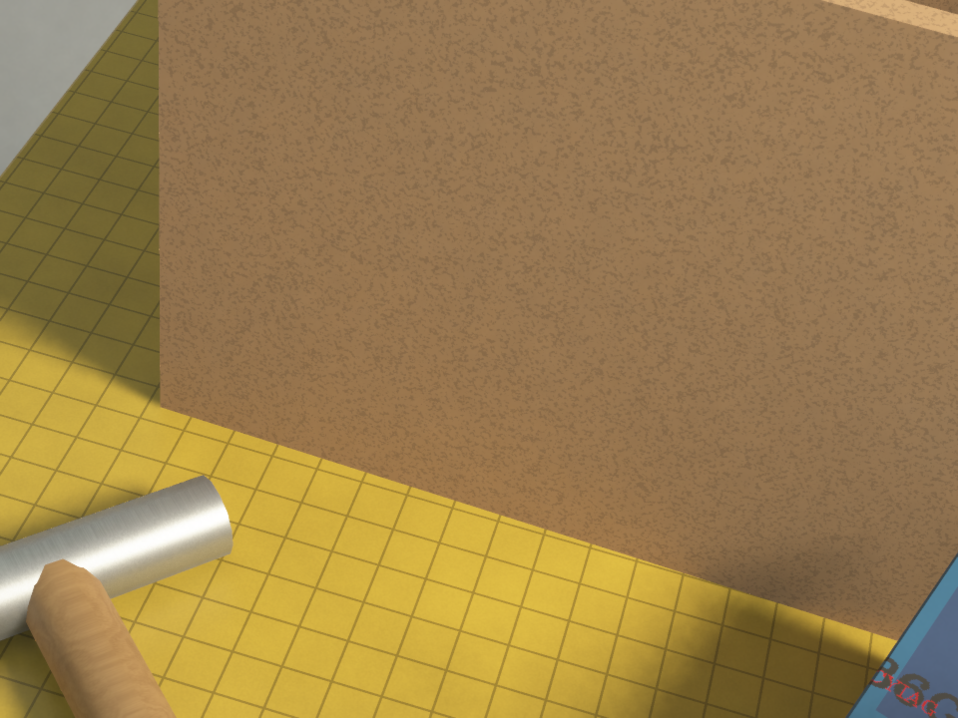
pixel [768, 530] camera depth	21.8 in
further back: pixel [70, 27] or pixel [850, 482]	pixel [70, 27]
range pixel [332, 631] to pixel [838, 560]	6.3 in
